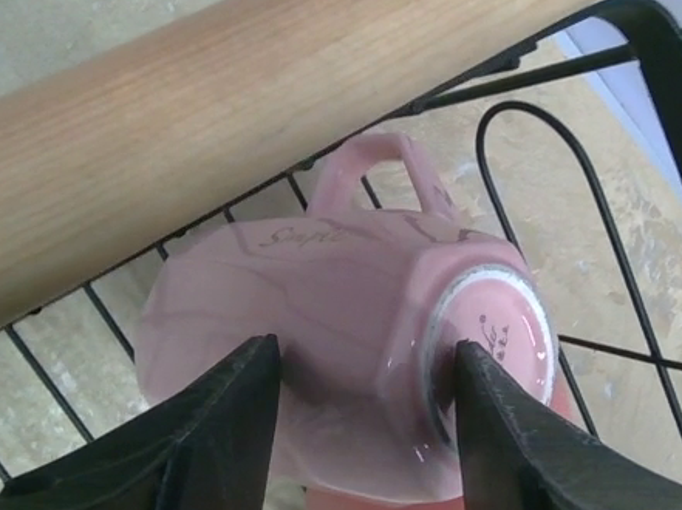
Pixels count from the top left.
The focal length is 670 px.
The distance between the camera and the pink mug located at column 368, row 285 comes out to 14.4cm.
